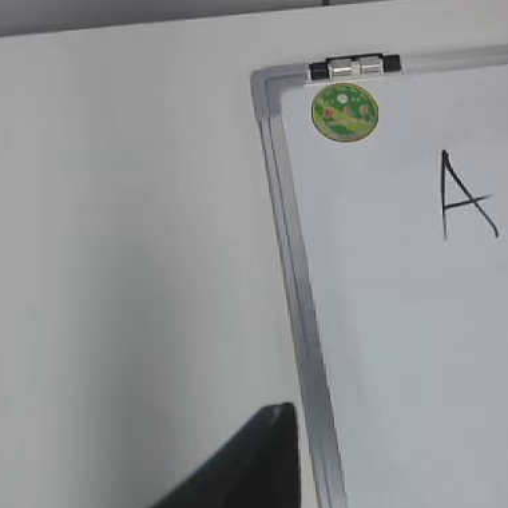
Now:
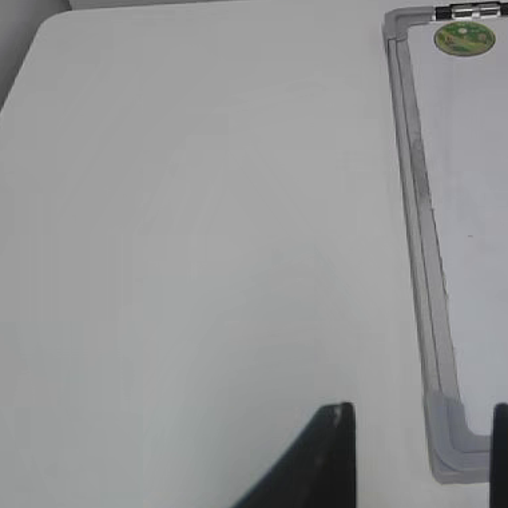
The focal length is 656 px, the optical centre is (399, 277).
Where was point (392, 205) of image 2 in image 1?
[284, 364]
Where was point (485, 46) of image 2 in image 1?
[368, 124]
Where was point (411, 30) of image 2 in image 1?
[284, 97]
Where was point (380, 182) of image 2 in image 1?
[269, 333]
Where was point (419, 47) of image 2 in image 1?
[295, 124]
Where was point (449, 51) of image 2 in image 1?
[329, 134]
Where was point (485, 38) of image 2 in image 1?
[368, 111]
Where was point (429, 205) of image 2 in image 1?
[321, 365]
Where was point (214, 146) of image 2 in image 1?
[81, 296]
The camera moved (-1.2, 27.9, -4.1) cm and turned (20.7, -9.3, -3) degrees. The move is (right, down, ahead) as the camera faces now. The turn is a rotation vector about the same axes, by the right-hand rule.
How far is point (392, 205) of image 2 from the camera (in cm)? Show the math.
Match in image 1: (284, 364)
Lens distortion: small
Corrected for the turn = (284, 364) rotated by (-20.7, 9.3, 3) degrees = (374, 622)
Parallax in y = 622 - 205 = 417 px
Pixels from centre = 622 - 277 = 345 px
Depth = (focal length * move down - pixels from centre * move ahead) / parallax = (656 * 27.9 - 345 * (-4.1)) / 417 = (18302.4 - (-1414.5)) / 417 = 19716.9 / 417 = 47.3 cm
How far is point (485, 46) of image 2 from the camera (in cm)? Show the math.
Match in image 1: (368, 124)
Lens distortion: small
Corrected for the turn = (368, 124) rotated by (-20.7, 9.3, 3) degrees = (477, 366)
Parallax in y = 366 - 46 = 320 px
Pixels from centre = 366 - 277 = 89 px
Depth = (focal length * move down - pixels from centre * move ahead) / parallax = (656 * 27.9 - 89 * (-4.1)) / 320 = (18302.4 - (-364.9)) / 320 = 18667.3 / 320 = 58.3 cm
